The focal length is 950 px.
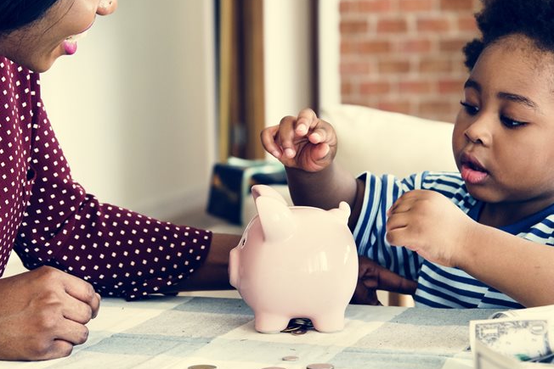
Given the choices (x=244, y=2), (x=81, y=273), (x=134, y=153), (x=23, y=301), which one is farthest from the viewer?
(x=244, y=2)

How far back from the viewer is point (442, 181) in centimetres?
145

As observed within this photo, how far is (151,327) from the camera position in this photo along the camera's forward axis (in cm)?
102

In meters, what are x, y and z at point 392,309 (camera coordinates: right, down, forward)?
(0.13, 0.14, 1.10)

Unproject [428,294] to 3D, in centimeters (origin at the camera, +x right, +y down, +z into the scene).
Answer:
(20, 15, 130)

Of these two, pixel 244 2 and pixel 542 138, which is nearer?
pixel 542 138

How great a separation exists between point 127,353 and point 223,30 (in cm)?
489

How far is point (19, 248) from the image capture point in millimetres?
1255

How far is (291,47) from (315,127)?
13.5 feet

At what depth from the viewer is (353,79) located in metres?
4.96

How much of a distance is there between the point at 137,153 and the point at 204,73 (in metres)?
1.06

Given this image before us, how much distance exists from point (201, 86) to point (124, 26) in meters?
1.12

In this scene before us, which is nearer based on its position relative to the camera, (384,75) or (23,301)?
(23,301)

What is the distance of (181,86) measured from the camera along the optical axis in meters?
5.16

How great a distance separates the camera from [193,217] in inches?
193

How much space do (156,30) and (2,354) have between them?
4027 millimetres

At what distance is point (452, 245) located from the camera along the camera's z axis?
1.05 m

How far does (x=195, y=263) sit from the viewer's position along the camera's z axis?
48.3 inches

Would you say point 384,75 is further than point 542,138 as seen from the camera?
Yes

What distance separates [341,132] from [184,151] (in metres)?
3.19

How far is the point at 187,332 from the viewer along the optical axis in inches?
38.9

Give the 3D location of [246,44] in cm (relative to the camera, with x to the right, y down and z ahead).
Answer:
(-18, -83, 559)

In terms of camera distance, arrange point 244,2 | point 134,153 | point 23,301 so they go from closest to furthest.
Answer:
point 23,301 → point 134,153 → point 244,2
